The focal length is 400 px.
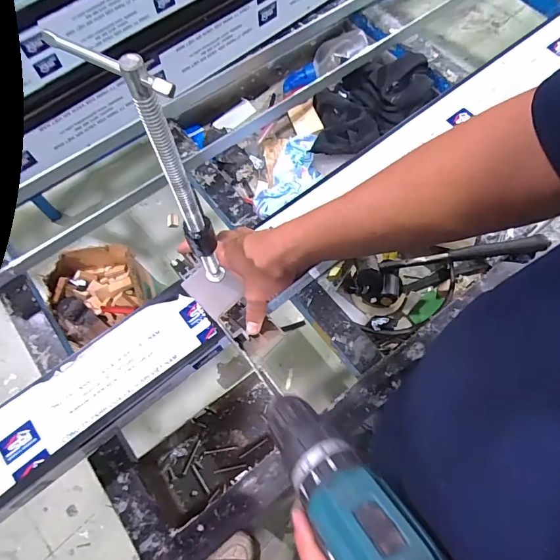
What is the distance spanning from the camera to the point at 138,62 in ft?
0.740

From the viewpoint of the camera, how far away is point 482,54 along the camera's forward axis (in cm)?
200.8

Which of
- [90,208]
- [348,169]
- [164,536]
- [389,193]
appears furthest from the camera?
[90,208]

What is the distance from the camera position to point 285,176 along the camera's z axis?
73.9 cm

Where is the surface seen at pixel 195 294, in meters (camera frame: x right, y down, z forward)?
(-0.100, 0.018, 0.481)

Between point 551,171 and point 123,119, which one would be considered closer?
point 551,171

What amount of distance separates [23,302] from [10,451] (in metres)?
0.220

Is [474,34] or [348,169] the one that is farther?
[474,34]

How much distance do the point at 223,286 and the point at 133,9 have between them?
62.5 centimetres

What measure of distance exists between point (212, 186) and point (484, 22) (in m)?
2.089

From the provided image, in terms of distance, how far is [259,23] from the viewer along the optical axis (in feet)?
2.428

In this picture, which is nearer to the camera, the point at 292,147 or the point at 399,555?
the point at 399,555

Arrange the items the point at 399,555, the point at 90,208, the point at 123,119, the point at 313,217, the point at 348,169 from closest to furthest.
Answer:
1. the point at 399,555
2. the point at 313,217
3. the point at 348,169
4. the point at 123,119
5. the point at 90,208

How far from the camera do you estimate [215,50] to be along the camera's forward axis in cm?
71.1

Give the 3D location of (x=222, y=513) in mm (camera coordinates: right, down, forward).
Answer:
(-68, 276, 479)

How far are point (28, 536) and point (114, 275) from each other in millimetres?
817

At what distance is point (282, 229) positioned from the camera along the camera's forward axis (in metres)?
0.416

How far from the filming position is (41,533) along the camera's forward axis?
1.205m

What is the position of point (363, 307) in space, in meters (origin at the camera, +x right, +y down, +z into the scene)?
(0.135, 0.044, 0.652)

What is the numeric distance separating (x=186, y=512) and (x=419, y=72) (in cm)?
81.5

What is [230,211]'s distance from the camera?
638 mm

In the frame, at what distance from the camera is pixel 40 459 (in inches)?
18.02

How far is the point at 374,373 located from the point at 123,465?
34.0cm
